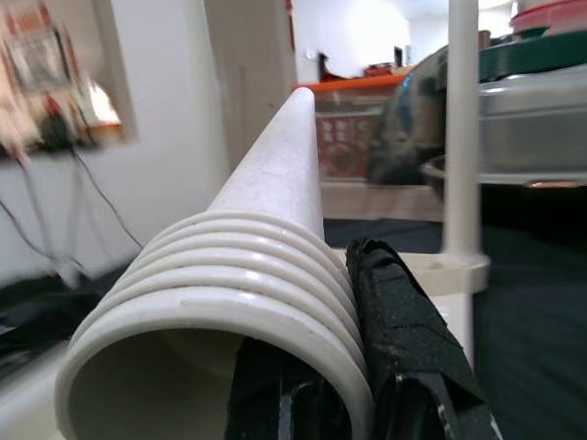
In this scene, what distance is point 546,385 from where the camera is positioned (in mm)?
311

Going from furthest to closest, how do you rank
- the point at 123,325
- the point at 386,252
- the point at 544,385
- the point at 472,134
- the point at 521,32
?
the point at 521,32 > the point at 472,134 > the point at 544,385 > the point at 386,252 > the point at 123,325

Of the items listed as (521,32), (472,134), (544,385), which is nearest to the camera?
(544,385)

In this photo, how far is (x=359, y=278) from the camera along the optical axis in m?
0.08

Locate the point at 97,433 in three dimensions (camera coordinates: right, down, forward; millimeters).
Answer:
(-32, 35, 67)

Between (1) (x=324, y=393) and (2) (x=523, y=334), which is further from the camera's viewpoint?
(2) (x=523, y=334)

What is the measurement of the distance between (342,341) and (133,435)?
41 millimetres

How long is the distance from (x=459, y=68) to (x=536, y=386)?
0.30m

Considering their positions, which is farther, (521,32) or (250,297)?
(521,32)

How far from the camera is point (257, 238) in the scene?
2.73 inches

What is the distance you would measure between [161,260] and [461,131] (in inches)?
16.77

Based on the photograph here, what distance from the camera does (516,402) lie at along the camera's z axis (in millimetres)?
296

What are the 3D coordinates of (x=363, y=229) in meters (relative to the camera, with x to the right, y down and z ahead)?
(0.131, 0.018, 0.750)

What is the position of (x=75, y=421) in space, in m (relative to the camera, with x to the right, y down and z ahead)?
(-0.034, 0.032, 0.064)

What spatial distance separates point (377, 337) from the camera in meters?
0.06

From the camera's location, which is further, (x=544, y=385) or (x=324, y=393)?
(x=544, y=385)

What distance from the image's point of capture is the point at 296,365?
2.26 inches

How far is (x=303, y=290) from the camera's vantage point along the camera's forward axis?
0.215 ft

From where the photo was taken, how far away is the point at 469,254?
18.06 inches

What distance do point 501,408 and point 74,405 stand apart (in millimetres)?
315

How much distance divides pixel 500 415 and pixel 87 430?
0.31 meters

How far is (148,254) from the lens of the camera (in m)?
0.07
